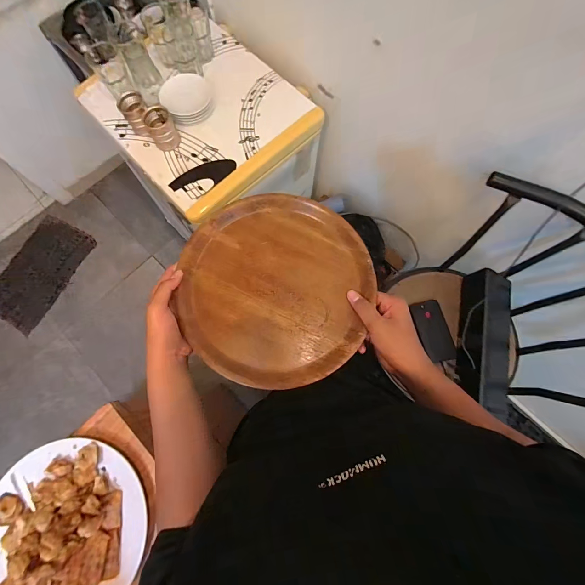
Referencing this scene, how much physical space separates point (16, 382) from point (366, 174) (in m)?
1.90

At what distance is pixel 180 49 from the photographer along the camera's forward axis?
0.86 meters

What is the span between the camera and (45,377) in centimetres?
144.4

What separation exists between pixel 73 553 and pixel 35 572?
44mm

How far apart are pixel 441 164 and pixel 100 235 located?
1667 mm

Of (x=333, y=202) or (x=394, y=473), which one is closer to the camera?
(x=394, y=473)

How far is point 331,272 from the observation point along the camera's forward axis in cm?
46.1

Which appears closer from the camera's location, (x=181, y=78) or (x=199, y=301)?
(x=199, y=301)

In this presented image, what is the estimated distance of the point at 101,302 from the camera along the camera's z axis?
1.53 m

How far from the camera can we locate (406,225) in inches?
42.16

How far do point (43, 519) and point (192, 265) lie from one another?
1.384ft

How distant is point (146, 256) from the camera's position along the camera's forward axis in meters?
1.60

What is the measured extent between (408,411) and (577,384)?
479mm

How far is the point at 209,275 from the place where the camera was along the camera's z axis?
0.45 metres

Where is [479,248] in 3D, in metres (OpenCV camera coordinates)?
(0.513, -0.123, 0.841)

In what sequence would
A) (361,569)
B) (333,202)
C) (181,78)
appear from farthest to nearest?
(333,202) → (181,78) → (361,569)

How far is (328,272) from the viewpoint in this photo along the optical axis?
46.2 centimetres

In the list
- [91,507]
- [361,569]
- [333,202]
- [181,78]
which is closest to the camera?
[361,569]

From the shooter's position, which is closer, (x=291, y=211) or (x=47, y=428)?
(x=291, y=211)

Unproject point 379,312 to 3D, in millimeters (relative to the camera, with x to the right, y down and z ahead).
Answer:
(126, 28, 436)

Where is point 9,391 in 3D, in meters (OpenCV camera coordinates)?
(-1.424, 0.497, 1.419)

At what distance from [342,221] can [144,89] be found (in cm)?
79.7

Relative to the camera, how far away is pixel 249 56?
0.93 m
